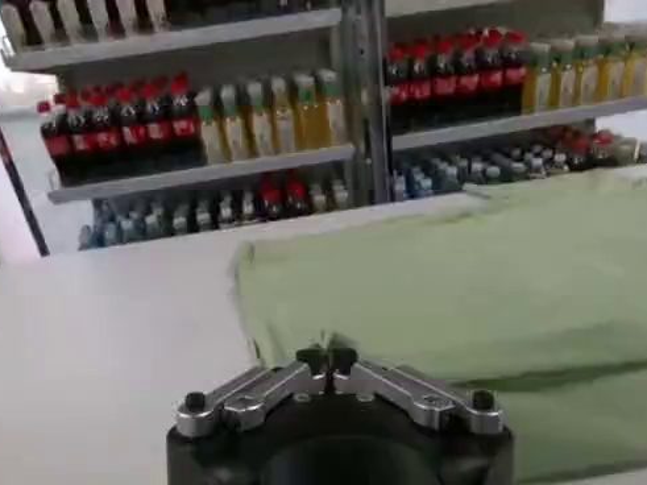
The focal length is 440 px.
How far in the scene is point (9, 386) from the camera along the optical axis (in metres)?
0.334

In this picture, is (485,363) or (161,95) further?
(161,95)

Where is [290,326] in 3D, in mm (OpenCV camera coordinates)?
(-29, 72, 373)

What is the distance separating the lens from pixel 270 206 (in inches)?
52.65

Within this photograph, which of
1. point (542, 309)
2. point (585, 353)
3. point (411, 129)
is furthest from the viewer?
point (411, 129)

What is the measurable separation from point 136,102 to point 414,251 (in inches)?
40.49

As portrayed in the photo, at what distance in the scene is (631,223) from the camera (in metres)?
0.486

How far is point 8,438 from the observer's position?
0.286m

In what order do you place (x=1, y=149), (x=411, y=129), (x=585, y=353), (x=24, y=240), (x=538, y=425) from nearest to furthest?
(x=538, y=425) < (x=585, y=353) < (x=1, y=149) < (x=411, y=129) < (x=24, y=240)

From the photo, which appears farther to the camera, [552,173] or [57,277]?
[552,173]

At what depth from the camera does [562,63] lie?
1.324m

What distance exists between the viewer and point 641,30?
1358 millimetres

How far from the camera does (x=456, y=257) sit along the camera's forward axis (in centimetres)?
45.3

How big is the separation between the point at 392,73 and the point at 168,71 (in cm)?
72.7

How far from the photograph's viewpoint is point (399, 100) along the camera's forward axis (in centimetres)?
127.9

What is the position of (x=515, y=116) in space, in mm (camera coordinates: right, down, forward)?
(575, -378, 1341)

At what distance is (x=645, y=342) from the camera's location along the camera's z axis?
1.031ft

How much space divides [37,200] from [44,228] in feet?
0.376

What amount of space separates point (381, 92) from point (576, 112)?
2.113 ft

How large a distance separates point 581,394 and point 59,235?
1.918m

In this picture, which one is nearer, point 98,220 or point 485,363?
point 485,363

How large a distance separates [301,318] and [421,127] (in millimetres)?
1066

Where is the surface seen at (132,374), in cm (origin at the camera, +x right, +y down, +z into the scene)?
(-15.2, 10.5, 33.5)
